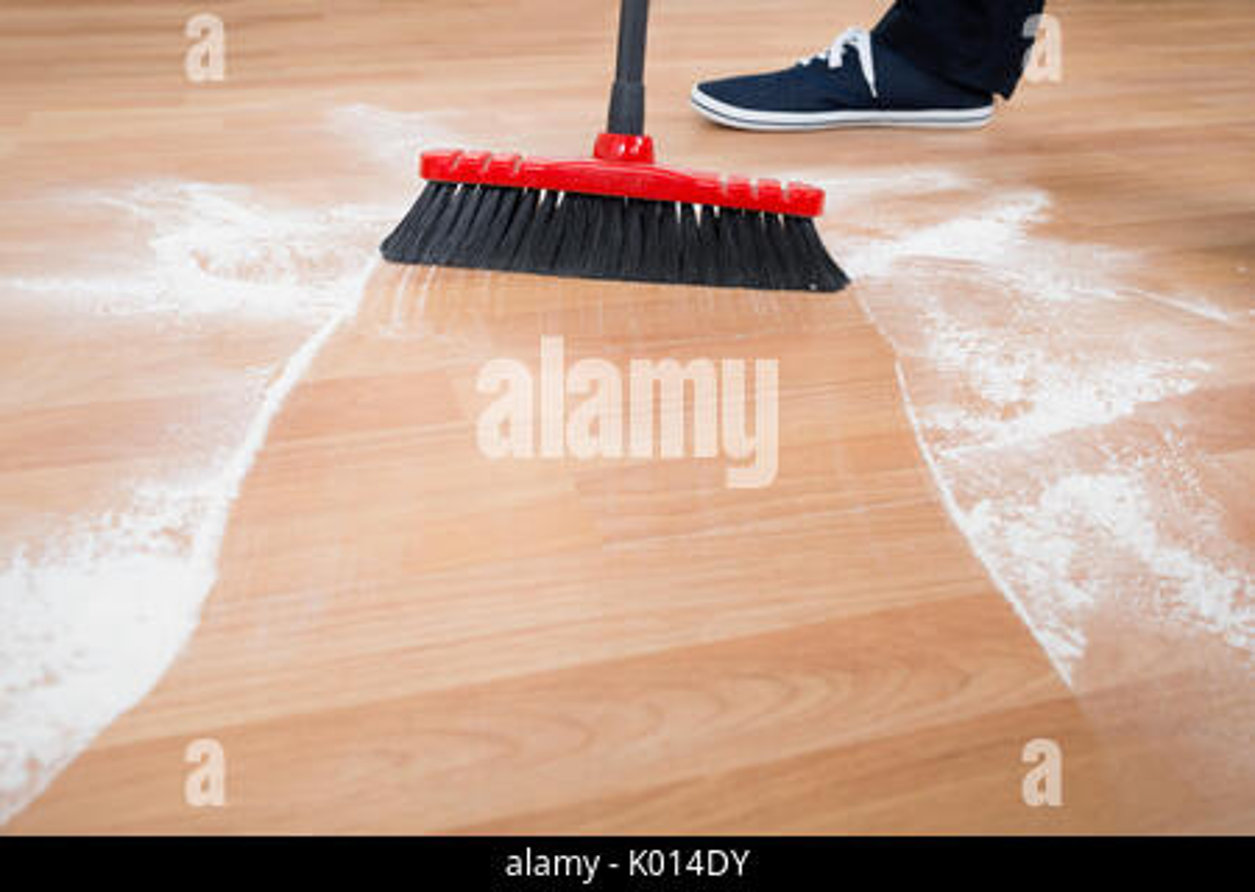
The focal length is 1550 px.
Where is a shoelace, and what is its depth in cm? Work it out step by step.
Position in the image: (857, 48)
Opposite edges: (801, 59), (874, 65)
Size in pixels = √((874 − 801)² + (65 − 59)²) = 73 px
True size ≈ 7.0 cm
Depth = focal length × true size / size in pixels = 1550 × 7.0 / 73 = 148.6 cm
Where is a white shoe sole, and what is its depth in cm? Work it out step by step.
Position in the image: (835, 118)
Opposite edges: (695, 110), (988, 121)
Size in pixels = √((988 − 695)² + (121 − 110)²) = 293 px
True size ≈ 27.1 cm
Depth = focal length × true size / size in pixels = 1550 × 27.1 / 293 = 143.4 cm
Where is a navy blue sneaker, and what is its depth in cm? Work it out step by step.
Position in the image: (843, 93)
Opposite edges: (693, 96), (991, 96)
Size in pixels = 991 − 693 = 298 px
True size ≈ 27.9 cm
Depth = focal length × true size / size in pixels = 1550 × 27.9 / 298 = 145.1 cm
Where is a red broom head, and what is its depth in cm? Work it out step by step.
Position in the image: (620, 177)
Opposite edges: (422, 160), (821, 196)
Size in pixels = √((821 − 422)² + (196 − 160)²) = 401 px
True size ≈ 29.0 cm
Depth = focal length × true size / size in pixels = 1550 × 29.0 / 401 = 112.1 cm
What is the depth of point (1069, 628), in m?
0.863
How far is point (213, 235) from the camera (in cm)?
114.8
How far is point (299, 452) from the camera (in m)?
0.929
